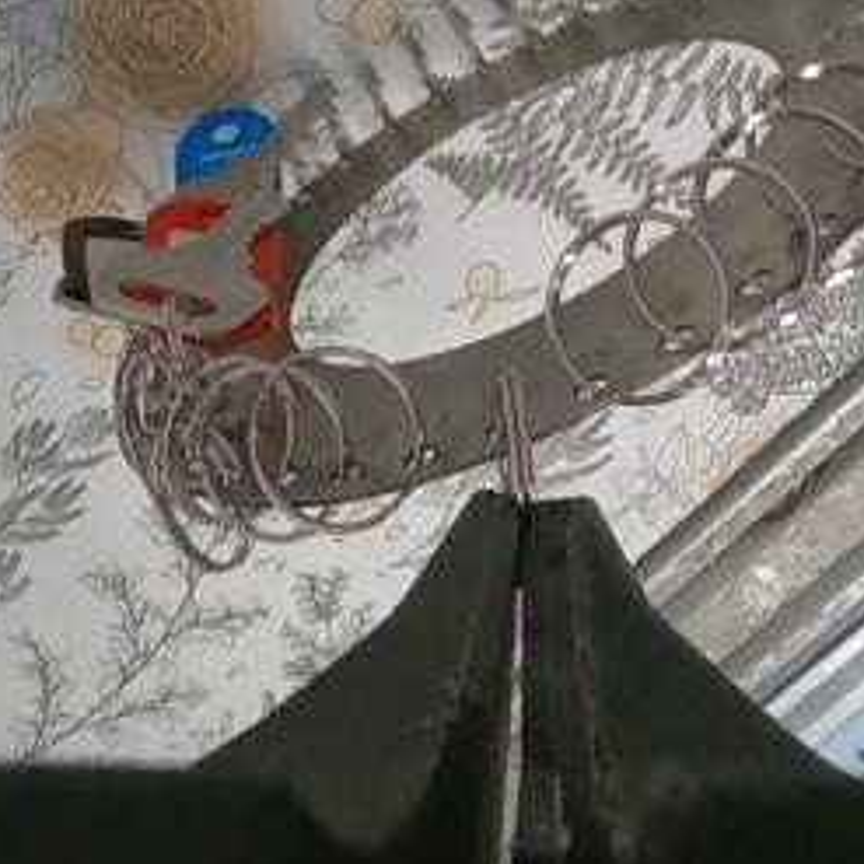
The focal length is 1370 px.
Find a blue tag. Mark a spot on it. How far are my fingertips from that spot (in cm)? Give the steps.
Where the fingertips would meet: at (512, 514), depth ≈ 14.9 cm
Blue tag: at (225, 134), depth ≈ 29.1 cm
Forward = object depth − fingertip depth = 29.1 − 14.9 = 14.2 cm
Right of the fingertips ≈ -6.5 cm
Down from the fingertips ≈ -6.3 cm
Straight-line distance = √(forward² + right² + down²) = √(14.2² + (-6.5)² + (-6.3)²) = 16.8 cm
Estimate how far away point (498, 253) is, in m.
0.318
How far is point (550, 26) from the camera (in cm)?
29.4
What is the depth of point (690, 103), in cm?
30.7
